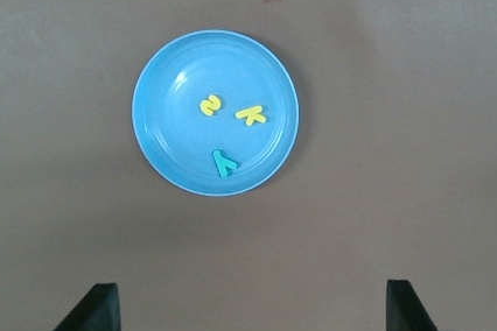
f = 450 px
### Could you tell me whether the blue plate would fit into a gap 9 centimeters wide?
nope

### Give me the depth of the blue plate.
55.7 centimeters

